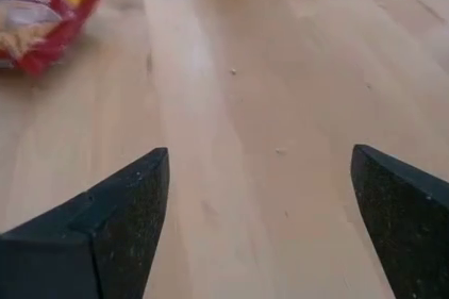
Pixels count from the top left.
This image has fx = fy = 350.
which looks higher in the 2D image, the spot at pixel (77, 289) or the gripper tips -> the gripper tips
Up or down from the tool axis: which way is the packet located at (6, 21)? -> up
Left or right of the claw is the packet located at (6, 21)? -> left
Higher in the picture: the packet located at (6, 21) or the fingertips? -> the packet located at (6, 21)
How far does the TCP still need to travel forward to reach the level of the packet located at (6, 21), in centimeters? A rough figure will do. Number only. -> 15
